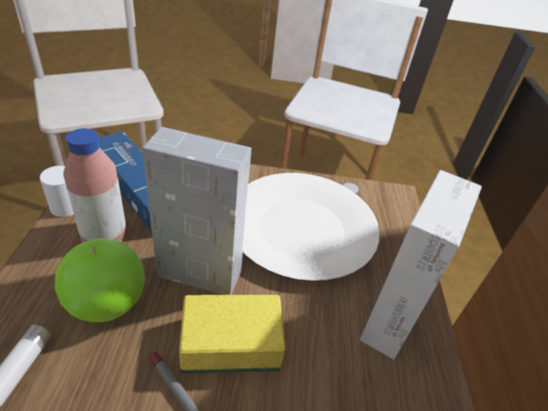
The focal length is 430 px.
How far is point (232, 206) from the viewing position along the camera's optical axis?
386 millimetres

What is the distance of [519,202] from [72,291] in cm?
193.0

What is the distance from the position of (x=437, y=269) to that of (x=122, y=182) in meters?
0.397

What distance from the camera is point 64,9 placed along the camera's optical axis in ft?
5.358

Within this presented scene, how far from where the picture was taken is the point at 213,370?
1.328 ft

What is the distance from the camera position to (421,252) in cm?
34.7

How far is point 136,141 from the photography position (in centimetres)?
227.9

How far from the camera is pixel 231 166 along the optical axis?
0.362 m

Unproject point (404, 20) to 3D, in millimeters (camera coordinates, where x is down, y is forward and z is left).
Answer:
(-760, 1753, -535)

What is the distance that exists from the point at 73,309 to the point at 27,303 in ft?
0.277

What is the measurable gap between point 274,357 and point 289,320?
0.067 m

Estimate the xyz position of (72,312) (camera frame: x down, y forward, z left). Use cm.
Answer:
(10.0, 40.0, 18.9)

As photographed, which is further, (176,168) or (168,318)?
(168,318)

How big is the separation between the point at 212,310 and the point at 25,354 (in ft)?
0.554

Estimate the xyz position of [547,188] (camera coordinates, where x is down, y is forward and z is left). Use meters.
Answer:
(-0.026, 0.660, -0.422)

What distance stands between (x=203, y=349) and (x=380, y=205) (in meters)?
0.350

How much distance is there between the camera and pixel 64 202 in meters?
0.525

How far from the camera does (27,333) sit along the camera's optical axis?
0.397 metres

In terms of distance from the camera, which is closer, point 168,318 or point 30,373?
point 30,373

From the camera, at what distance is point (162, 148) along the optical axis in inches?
14.59
